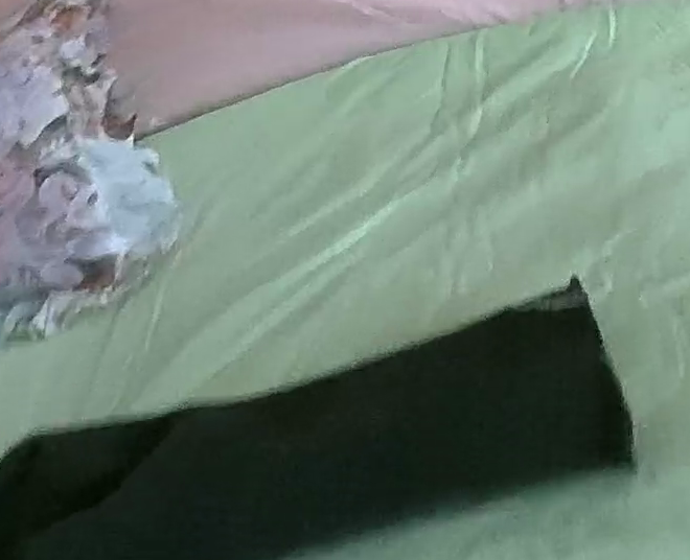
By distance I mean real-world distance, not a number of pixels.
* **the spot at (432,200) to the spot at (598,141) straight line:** 10.7 cm
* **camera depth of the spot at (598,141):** 35.8 cm
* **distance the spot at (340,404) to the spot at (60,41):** 41.1 cm
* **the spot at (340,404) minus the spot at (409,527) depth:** 3.3 cm
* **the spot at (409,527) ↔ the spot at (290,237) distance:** 22.7 cm
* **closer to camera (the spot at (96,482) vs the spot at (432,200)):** the spot at (96,482)
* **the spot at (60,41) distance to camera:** 47.1 cm
